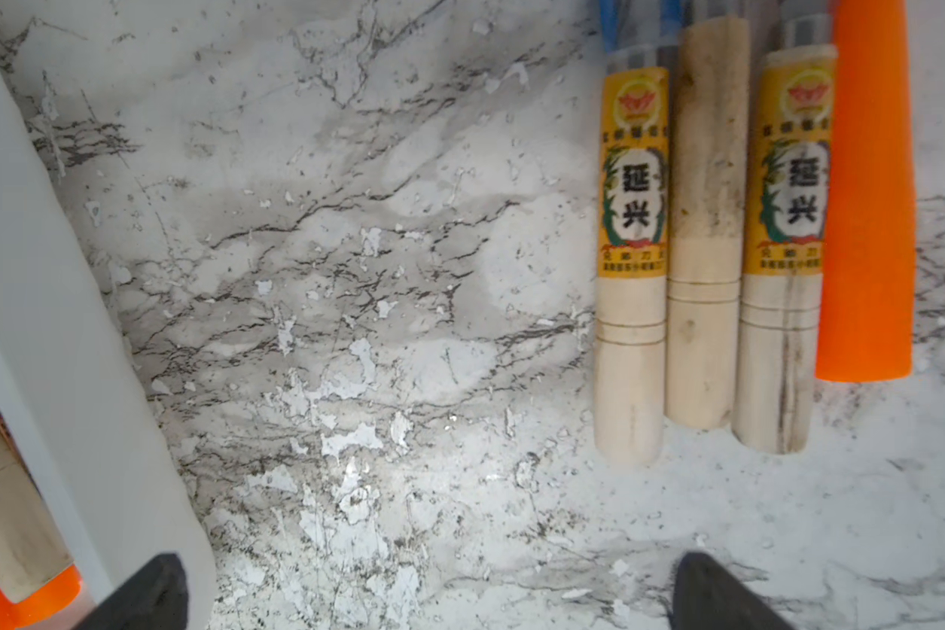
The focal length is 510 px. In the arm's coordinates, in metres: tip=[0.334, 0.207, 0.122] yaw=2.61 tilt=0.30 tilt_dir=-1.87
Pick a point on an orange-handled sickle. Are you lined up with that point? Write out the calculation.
Orange-handled sickle: at (867, 321)
Going straight down, the gripper lands at: (438, 377)
Offset right in the image ≈ 0.145 m
Offset up in the image ≈ 0.030 m
Image right, in the arm's axes = (cos(yaw), sin(yaw)) = (cos(2.61), sin(2.61)) = (-0.862, 0.507)
Image up, in the arm's axes = (-sin(yaw), cos(yaw)) = (-0.507, -0.862)
Move = offset right * image right + offset up * image up = 0.145 * (-0.862, 0.507) + 0.030 * (-0.507, -0.862) = (-0.140, 0.048) m
Target = tip + move = (0.334, 0.207) + (-0.140, 0.048) = (0.194, 0.255) m
Distance to move = sqrt((-0.140)^2 + 0.048^2) = 0.148 m
Lined up (within 0.02 m)? 0.148 >= 0.02, so no
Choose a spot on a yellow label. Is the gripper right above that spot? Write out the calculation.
Yellow label: at (635, 92)
Going straight down, the gripper lands at: (438, 377)
Offset right in the image ≈ 0.062 m
Offset up in the image ≈ 0.099 m
Image right, in the arm's axes = (cos(yaw), sin(yaw)) = (cos(2.61), sin(2.61)) = (-0.862, 0.507)
Image up, in the arm's axes = (-sin(yaw), cos(yaw)) = (-0.507, -0.862)
Move = offset right * image right + offset up * image up = 0.062 * (-0.862, 0.507) + 0.099 * (-0.507, -0.862) = (-0.104, -0.054) m
Target = tip + move = (0.334, 0.207) + (-0.104, -0.054) = (0.230, 0.153) m
Distance to move = sqrt((-0.104)^2 + (-0.054)^2) = 0.117 m
Lined up (within 0.02 m)? 0.117 >= 0.02, so no
